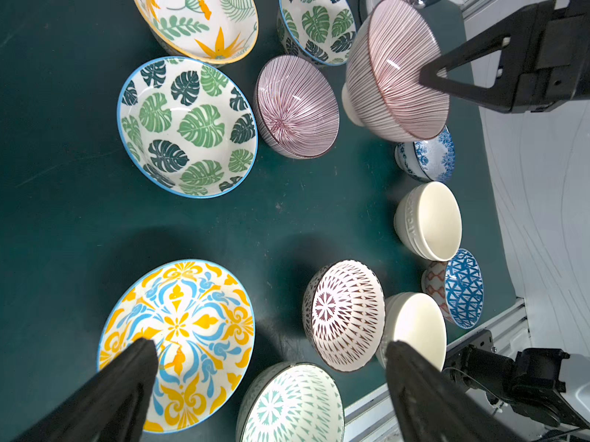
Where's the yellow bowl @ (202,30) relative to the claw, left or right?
Left
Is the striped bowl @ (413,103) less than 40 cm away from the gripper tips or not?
Yep
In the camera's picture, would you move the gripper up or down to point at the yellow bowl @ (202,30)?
Up
